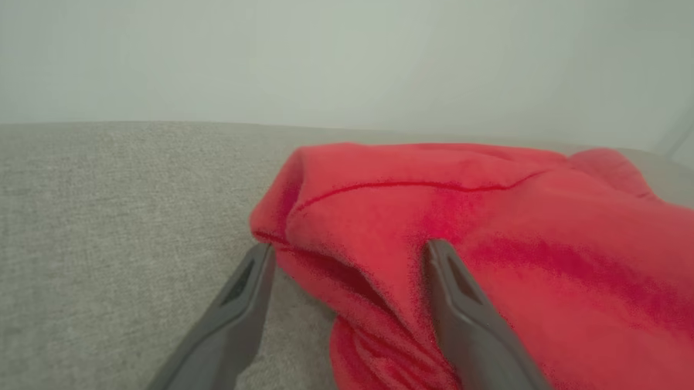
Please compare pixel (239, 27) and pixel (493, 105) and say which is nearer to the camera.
pixel (239, 27)
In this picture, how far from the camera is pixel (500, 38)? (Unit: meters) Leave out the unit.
0.456
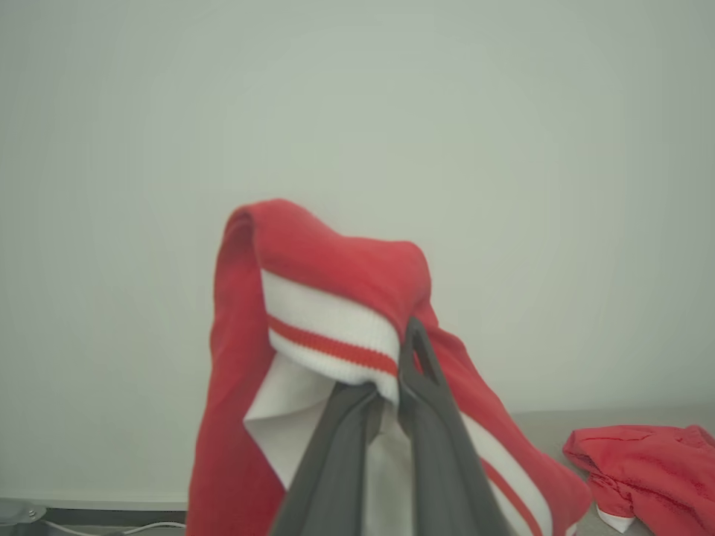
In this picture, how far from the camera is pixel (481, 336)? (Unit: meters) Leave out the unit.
0.667
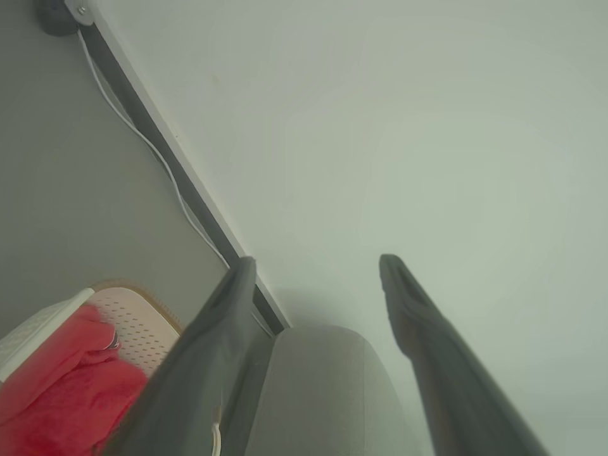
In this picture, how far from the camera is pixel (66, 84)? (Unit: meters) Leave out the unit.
0.551
